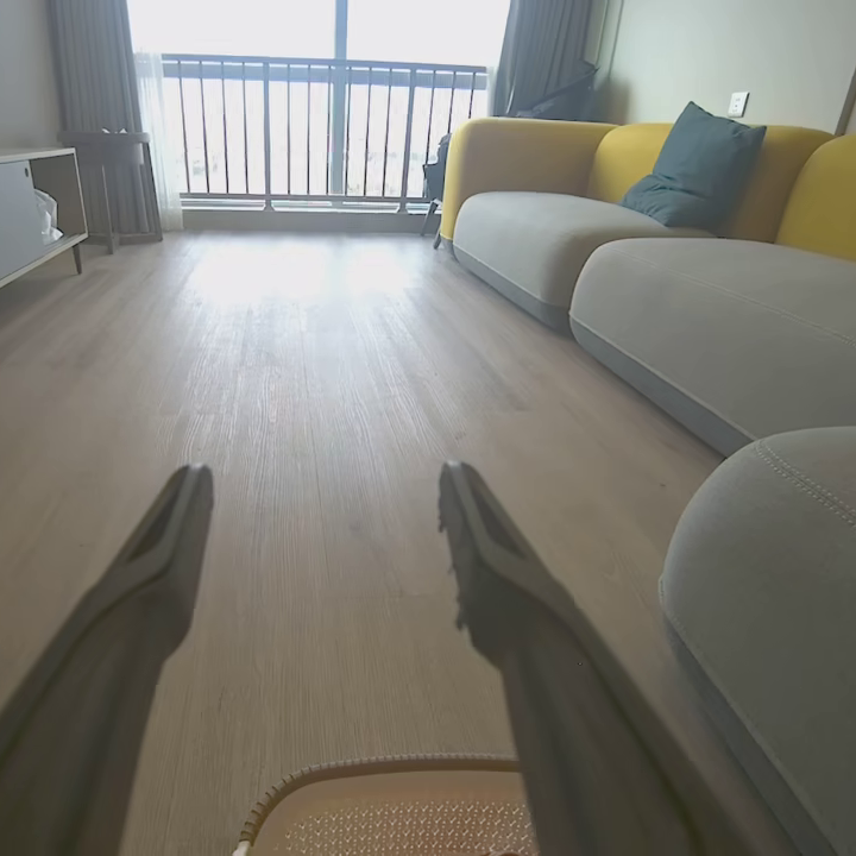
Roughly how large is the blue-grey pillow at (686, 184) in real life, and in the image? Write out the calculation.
True size ≈ 32.5 cm
Edges: (668, 225), (718, 117)
Apparent size = sqrt((718 - 668)^2 + (225 - 117)^2) = 119 px
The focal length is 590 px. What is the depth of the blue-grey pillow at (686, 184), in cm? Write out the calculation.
Depth = focal length * true size / apparent size = 590 * 32.5 / 119 = 161.1 cm
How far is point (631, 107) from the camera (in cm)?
240.8
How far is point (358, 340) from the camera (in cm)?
167.5
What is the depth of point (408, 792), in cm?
46.1
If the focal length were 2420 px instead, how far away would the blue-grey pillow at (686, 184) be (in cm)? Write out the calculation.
Depth = focal length * true size / apparent size = 2420 * 32.5 / 119 = 660.9 cm
